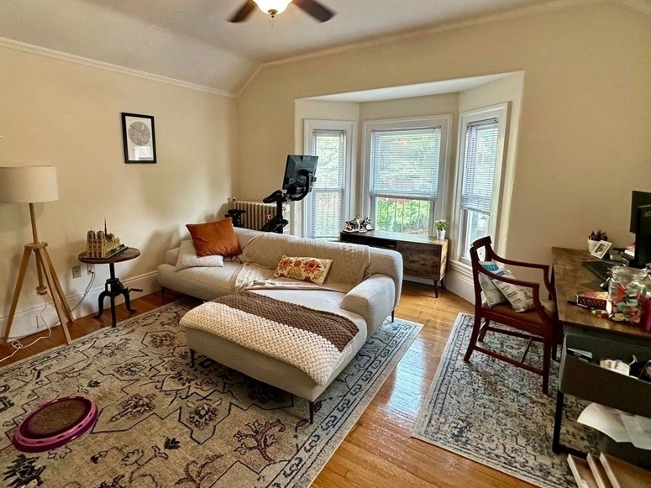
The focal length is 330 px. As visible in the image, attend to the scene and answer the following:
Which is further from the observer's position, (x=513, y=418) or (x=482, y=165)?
(x=482, y=165)

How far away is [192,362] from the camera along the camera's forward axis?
248cm

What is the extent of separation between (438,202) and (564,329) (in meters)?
2.61

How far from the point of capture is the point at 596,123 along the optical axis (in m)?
2.82

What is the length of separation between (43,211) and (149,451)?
2.34 meters

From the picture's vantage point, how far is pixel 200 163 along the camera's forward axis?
4123mm

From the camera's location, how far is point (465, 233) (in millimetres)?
4057

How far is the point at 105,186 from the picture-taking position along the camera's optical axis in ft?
10.3

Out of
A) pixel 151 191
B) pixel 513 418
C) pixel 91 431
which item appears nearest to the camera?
pixel 91 431

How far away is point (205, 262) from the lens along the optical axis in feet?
11.1

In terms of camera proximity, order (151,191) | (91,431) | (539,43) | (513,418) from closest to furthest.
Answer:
(91,431)
(513,418)
(539,43)
(151,191)

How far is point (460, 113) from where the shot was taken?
3856mm

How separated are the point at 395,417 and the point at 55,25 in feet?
12.8

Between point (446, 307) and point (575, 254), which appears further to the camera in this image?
point (446, 307)

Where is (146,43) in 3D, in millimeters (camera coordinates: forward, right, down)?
(2916, -1787, -1998)

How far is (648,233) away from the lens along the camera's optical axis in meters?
2.07

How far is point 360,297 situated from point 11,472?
2167mm

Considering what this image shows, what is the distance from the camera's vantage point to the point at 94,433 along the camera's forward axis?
1.85 meters

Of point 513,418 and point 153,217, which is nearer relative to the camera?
point 513,418

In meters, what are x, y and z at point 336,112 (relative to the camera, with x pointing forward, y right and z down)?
(4.33, 0.12, -1.80)

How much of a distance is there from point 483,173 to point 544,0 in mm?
1566

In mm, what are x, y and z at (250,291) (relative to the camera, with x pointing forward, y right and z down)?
(2806, -664, 389)

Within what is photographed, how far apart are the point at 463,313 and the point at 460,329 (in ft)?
1.28
